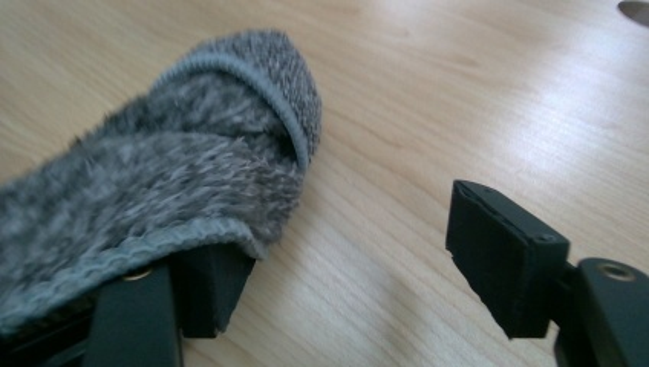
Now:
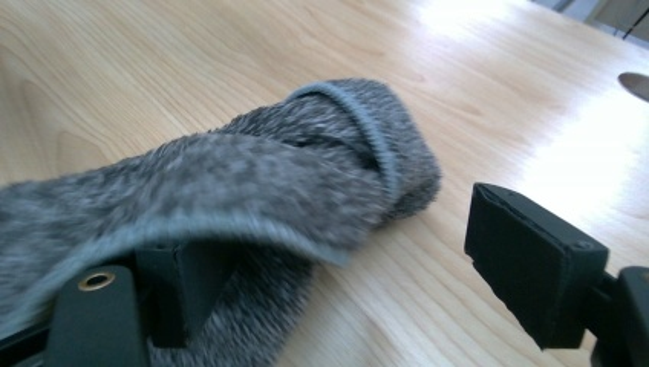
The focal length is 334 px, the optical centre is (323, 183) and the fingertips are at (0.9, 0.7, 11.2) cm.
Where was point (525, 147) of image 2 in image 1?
[532, 95]
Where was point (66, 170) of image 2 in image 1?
out of view
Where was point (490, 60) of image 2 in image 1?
[478, 4]
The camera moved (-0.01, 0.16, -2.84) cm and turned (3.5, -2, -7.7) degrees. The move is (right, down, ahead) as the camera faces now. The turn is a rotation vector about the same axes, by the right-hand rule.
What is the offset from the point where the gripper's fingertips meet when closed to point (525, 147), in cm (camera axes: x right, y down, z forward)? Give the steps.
In image 1: (532, 95)
Lens distortion: small
Corrected for the turn = (532, 95) rotated by (-3.5, 2, 7.7) degrees = (555, 144)
Shift in x = 555 − 525 = 30 px
Pixels from centre = 555 − 323 = 232 px
Depth = (focal length × move right − pixels from centre × move ahead) ÷ shift = (334 × (-0.01) − 232 × (-2.84)) ÷ 30 = (-3.34 − (-658.88)) ÷ 30 = 655.54 ÷ 30 = 21.9 cm
Right of the camera ≈ 13.4 cm
Down from the camera ≈ -2.4 cm
Offset = (right, down, depth) − fingertips = (13.4, -2.4, 21.9) − (0.9, 0.7, 11.2) = (12.5, -3.1, 10.7) cm
Between the fingers? no
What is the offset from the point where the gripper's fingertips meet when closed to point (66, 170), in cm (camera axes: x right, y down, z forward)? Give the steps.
In image 1: out of view, so can't triangulate
Depth ≈ 17.3 cm
Right of the camera ≈ -13.5 cm
Down from the camera ≈ -0.7 cm
Offset = (right, down, depth) − fingertips = (-13.5, -0.7, 17.3) − (0.9, 0.7, 11.2) = (-14.4, -1.4, 6.1) cm
Between the fingers? no
